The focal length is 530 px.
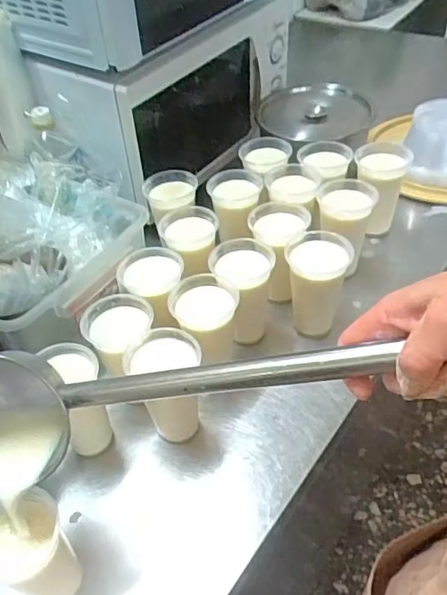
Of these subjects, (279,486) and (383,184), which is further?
(383,184)

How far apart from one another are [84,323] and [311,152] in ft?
1.657

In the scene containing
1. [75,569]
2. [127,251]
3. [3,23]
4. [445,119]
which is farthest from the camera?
[445,119]

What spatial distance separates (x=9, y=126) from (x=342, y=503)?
120.4 centimetres

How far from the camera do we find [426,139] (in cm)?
100.3

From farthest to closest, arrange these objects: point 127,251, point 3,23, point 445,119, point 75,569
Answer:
point 445,119, point 3,23, point 127,251, point 75,569

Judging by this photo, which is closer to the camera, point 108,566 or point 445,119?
point 108,566

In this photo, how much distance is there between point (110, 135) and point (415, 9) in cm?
138.8

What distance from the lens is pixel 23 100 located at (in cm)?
91.3

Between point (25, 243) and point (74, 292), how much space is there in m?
0.163

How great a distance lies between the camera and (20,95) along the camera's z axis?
90.6 cm

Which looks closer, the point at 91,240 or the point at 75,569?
the point at 75,569

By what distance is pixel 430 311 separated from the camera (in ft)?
1.010

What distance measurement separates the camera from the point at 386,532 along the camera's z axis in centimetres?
135.5

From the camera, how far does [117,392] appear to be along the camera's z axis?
1.353ft

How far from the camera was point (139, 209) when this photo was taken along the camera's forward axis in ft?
2.657

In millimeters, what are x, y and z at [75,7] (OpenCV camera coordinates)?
(-210, -406, 768)

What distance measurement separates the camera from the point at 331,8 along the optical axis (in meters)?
1.782

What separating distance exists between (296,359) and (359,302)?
492mm

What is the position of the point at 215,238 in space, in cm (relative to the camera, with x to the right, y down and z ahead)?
(-1.2, -8.4, 77.4)

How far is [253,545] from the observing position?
575 millimetres

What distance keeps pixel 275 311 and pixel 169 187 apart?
0.260 m

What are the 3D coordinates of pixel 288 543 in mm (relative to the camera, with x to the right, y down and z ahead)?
(167, 633, 1318)
